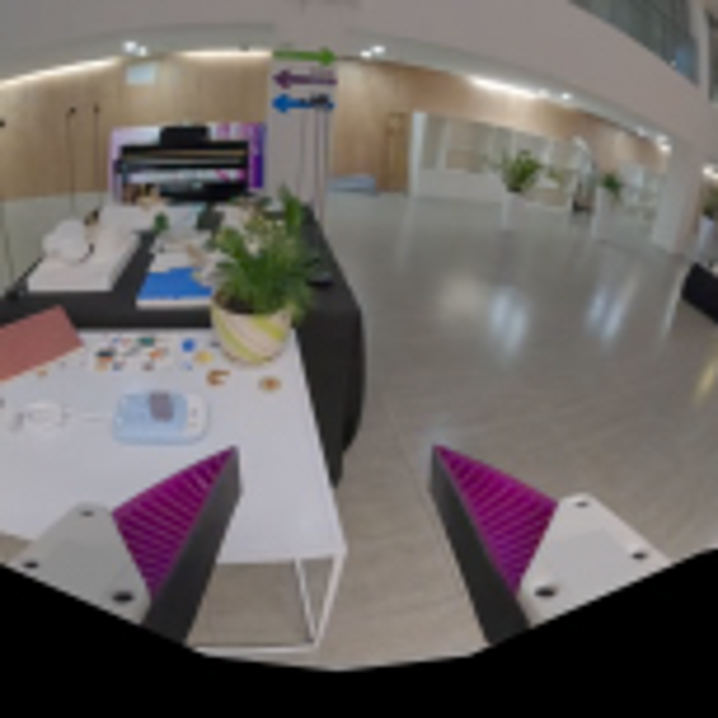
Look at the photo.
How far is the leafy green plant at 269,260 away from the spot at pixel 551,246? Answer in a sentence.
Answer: The estimated distance from the spot at pixel 551,246 to the leafy green plant at 269,260 is 5.11 metres.
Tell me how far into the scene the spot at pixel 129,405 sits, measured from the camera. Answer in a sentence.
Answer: The z-distance from the camera to the spot at pixel 129,405 is 0.68 metres.
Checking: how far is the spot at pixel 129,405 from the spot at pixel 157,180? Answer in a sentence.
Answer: The distance of the spot at pixel 129,405 from the spot at pixel 157,180 is about 3.62 metres.
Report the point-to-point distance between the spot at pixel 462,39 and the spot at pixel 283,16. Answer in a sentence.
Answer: From the spot at pixel 462,39 to the spot at pixel 283,16 it is 1.83 metres.
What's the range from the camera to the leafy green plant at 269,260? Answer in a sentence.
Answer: The camera's distance to the leafy green plant at 269,260 comes out to 0.76 metres.
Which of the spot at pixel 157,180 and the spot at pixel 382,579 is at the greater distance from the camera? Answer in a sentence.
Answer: Of the spot at pixel 157,180 and the spot at pixel 382,579, the more remote from the camera is the spot at pixel 157,180.
